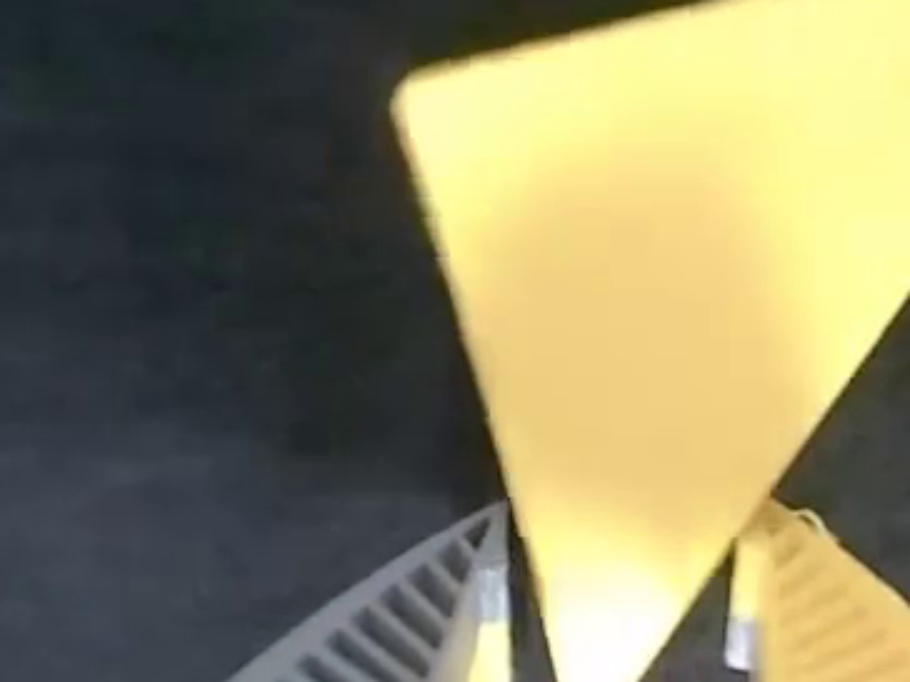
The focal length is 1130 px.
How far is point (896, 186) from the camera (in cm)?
11.0
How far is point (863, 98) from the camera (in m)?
0.11
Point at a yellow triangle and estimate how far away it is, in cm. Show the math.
Position in the image: (736, 278)
Opposite edges: (489, 55), (884, 330)
Span in pixels = √((884 - 489)² + (330 - 55)²) = 481 px
True span ≈ 4.8 cm
Distance from the camera = focal length · true span / span in pixels = 1130 · 4.8 / 481 = 11.3 cm
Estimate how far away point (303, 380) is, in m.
0.12
